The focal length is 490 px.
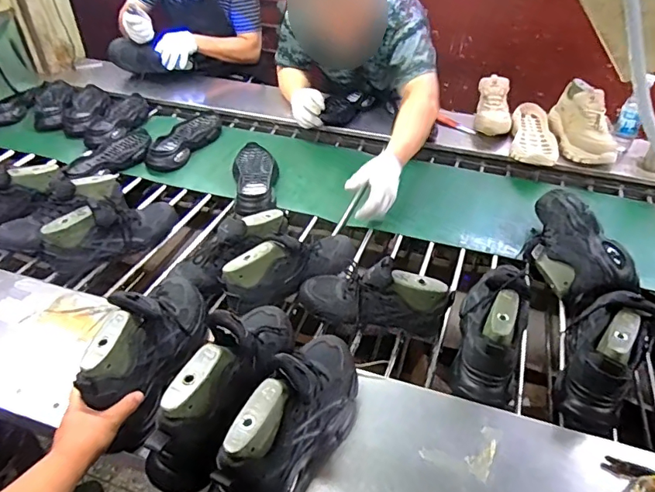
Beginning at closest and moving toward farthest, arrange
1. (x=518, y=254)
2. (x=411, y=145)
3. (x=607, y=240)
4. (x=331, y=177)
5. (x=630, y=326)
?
(x=630, y=326) → (x=607, y=240) → (x=518, y=254) → (x=411, y=145) → (x=331, y=177)

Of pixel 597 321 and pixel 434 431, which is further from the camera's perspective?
pixel 597 321

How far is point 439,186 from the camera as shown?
132.8 cm

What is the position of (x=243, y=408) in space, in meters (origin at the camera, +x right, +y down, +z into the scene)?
(-0.099, 0.193, 0.581)

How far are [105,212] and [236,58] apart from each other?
4.461ft

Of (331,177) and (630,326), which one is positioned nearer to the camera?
(630,326)

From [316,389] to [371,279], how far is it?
0.261 meters

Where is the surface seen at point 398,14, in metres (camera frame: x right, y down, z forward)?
(0.205, -0.669, 1.402)

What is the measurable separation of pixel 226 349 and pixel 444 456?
0.341 m

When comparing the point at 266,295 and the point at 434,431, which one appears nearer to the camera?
the point at 434,431

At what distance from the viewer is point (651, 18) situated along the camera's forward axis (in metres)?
0.311

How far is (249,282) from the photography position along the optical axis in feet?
2.994

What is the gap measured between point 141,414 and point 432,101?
104.5 centimetres

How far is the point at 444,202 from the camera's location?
1.276m

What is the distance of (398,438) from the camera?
2.302 ft

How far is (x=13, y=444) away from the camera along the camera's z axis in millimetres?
1005

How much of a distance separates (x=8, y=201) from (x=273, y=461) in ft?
3.218

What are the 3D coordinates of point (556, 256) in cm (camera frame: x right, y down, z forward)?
(48.1, 2.2, 100.9)

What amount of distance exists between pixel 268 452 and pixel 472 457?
0.969ft

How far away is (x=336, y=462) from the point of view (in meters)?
0.682

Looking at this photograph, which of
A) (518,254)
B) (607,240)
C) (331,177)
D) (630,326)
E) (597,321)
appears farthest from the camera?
(331,177)

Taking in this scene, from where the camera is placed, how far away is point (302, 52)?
1710 millimetres

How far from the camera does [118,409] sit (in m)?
0.658
